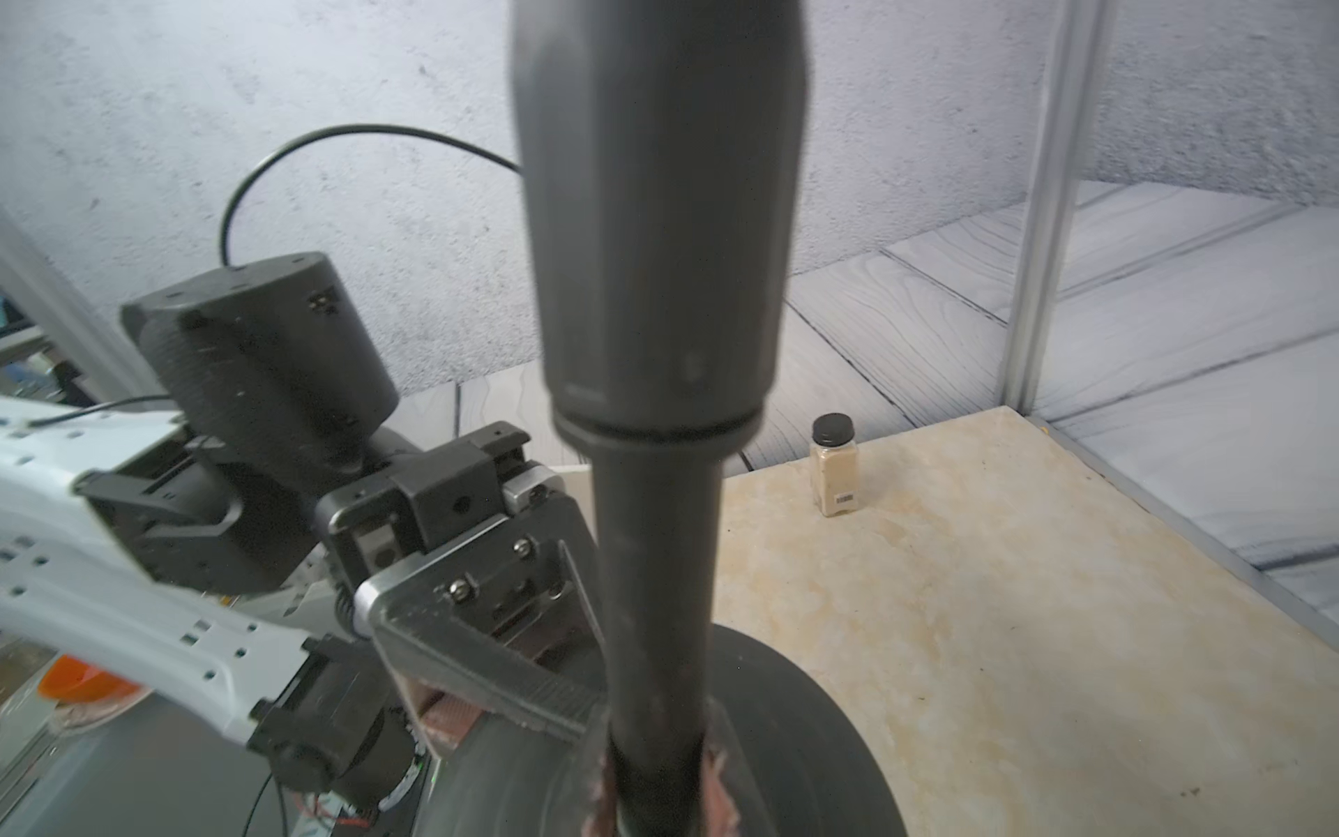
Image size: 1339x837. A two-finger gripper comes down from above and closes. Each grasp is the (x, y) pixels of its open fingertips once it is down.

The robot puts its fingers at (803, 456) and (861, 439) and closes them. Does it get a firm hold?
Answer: Yes

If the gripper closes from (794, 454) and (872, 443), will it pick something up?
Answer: Yes

